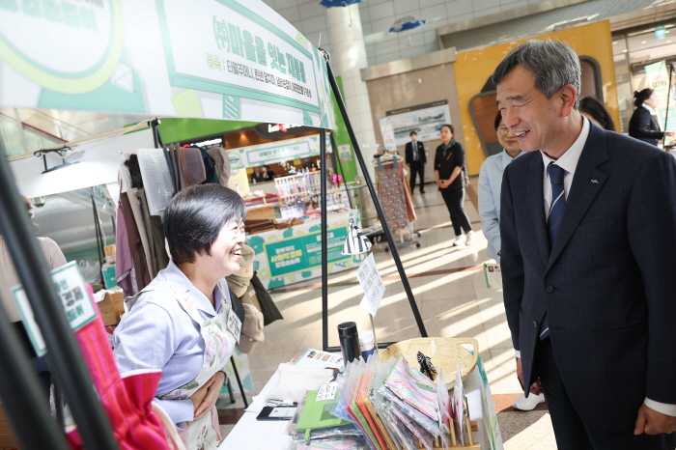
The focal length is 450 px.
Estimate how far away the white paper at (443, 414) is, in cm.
125.6
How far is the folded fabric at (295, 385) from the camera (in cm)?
174.3
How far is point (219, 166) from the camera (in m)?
3.242
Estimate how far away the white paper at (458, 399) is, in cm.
128.0
